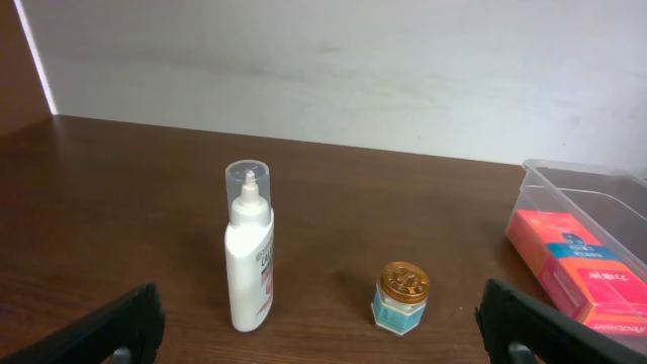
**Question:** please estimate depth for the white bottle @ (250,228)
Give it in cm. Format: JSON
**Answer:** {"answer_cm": 22.6}

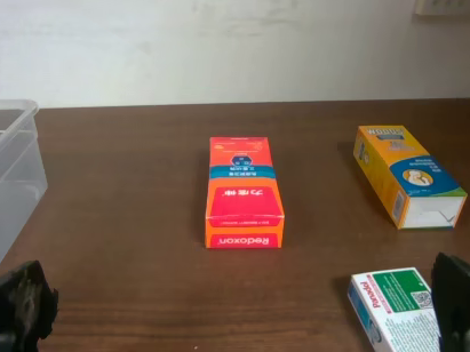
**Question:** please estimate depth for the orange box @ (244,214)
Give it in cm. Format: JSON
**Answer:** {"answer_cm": 32.2}

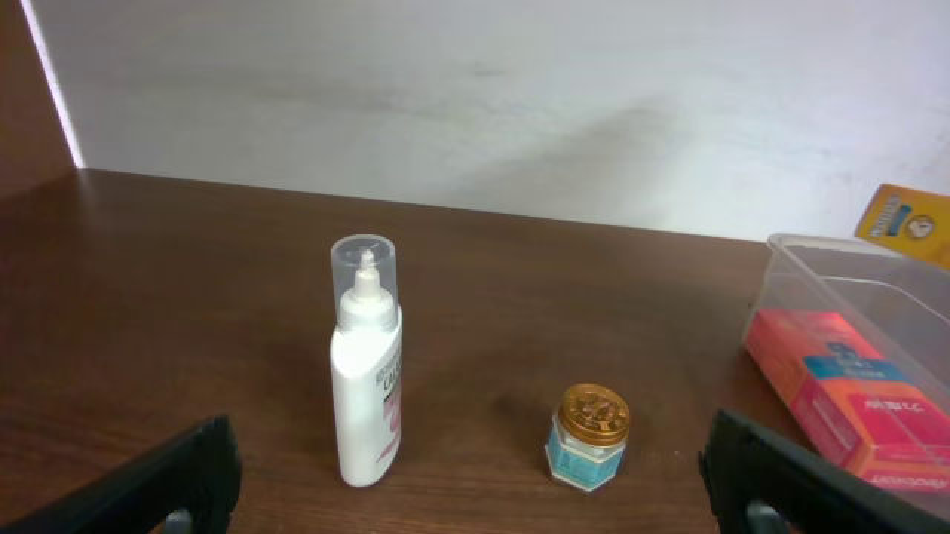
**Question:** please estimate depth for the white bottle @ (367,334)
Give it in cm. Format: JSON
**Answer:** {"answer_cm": 22.6}

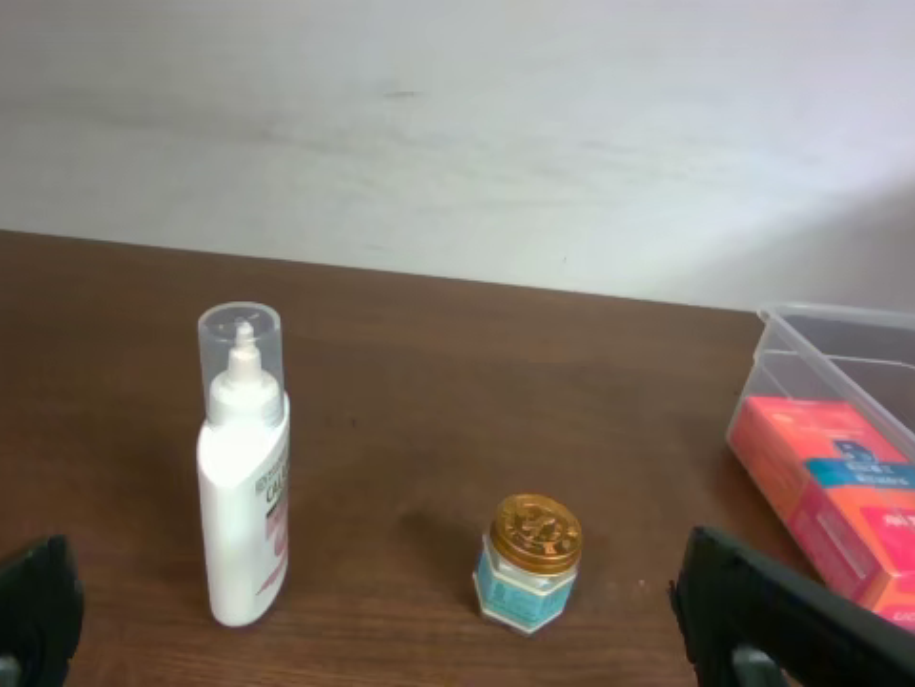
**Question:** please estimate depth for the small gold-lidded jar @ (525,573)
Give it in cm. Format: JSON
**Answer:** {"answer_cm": 26.3}

